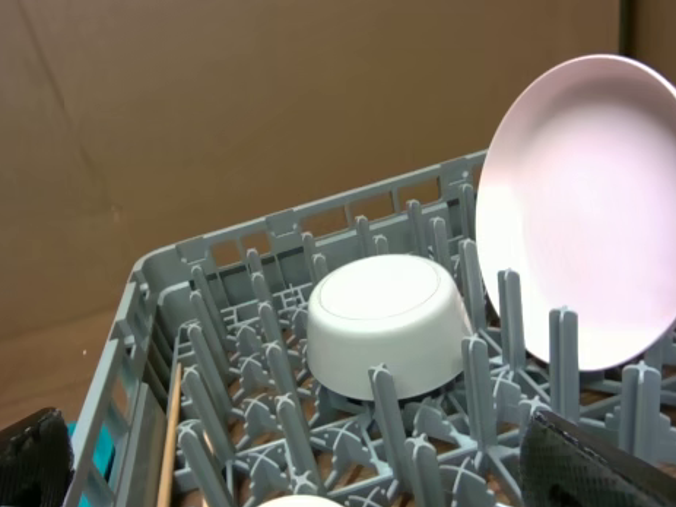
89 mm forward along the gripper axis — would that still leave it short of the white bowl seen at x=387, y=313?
yes
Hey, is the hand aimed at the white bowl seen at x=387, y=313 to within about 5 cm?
no
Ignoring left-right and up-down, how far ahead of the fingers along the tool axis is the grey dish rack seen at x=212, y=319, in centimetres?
About 32.5 cm along the axis.
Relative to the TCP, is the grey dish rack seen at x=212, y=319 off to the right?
no
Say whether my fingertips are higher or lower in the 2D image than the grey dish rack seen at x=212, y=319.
In the 2D image, the fingertips appear lower than the grey dish rack seen at x=212, y=319.
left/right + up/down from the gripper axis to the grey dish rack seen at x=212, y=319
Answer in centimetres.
Move the gripper 8.1 cm left and 17.2 cm down.
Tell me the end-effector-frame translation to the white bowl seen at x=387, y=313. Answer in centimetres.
In the tool frame, the offset from the fingertips to the white bowl seen at x=387, y=313 is 5.5 cm right, 7.5 cm down and 17.4 cm forward.
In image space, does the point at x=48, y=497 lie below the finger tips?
Yes.
